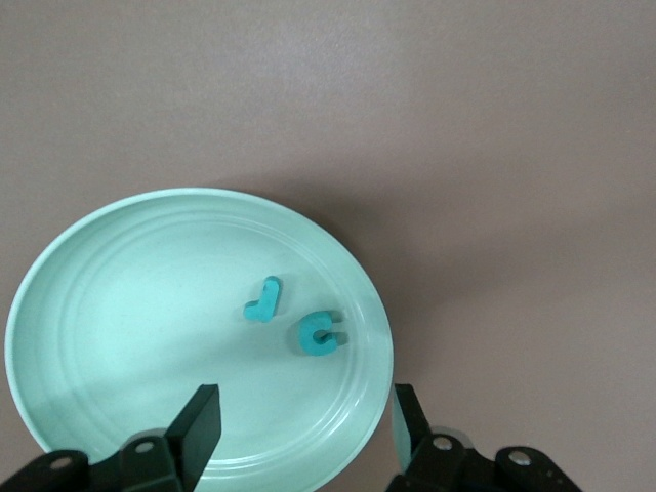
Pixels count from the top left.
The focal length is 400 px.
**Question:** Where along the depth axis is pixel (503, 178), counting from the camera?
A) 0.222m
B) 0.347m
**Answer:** A) 0.222m

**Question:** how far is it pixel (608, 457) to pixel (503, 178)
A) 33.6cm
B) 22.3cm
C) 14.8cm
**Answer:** B) 22.3cm

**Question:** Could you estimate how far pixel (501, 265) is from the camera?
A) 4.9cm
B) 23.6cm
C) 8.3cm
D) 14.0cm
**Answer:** B) 23.6cm

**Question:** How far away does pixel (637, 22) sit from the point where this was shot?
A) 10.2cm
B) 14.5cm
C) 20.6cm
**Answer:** C) 20.6cm

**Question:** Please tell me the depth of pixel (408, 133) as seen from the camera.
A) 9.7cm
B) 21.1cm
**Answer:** B) 21.1cm

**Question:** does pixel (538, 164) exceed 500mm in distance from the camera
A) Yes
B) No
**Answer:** B) No

